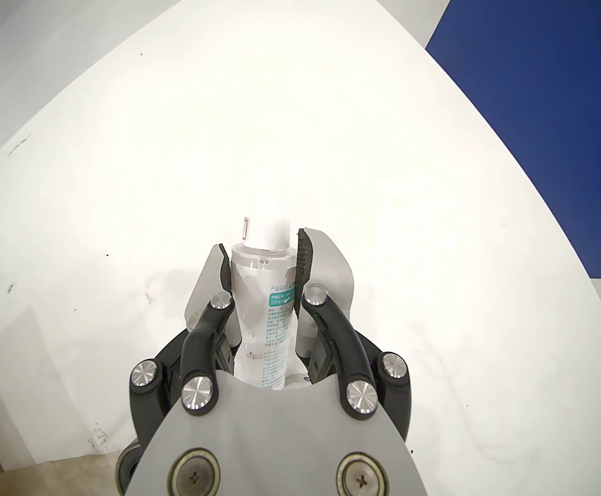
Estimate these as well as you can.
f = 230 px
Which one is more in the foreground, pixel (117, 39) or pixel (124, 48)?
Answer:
Pixel (124, 48)
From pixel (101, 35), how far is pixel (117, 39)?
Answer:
~112 mm
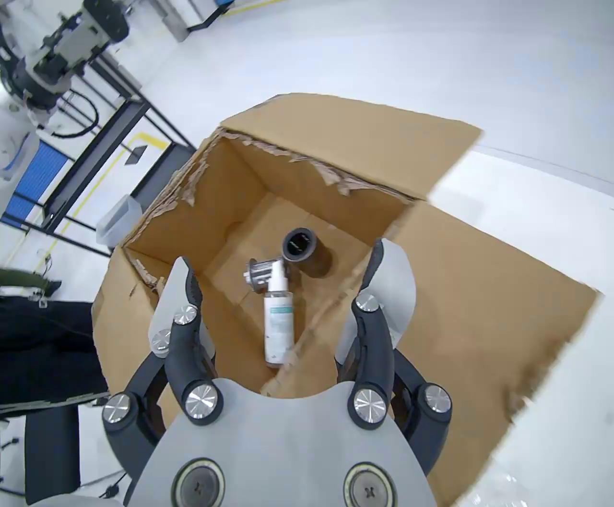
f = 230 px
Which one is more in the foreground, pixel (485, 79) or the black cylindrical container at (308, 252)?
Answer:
The black cylindrical container at (308, 252)
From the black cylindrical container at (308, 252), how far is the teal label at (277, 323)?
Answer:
~101 mm
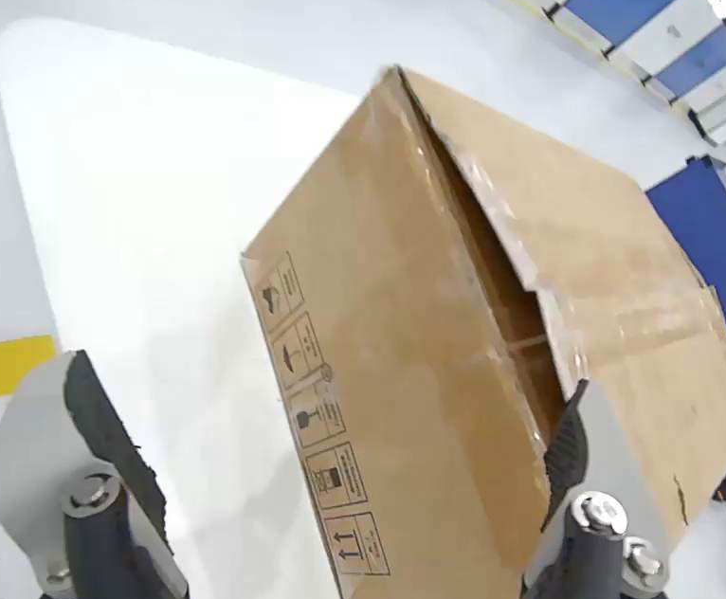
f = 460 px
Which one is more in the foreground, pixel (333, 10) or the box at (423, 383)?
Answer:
The box at (423, 383)
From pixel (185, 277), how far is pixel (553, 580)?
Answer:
~263 mm
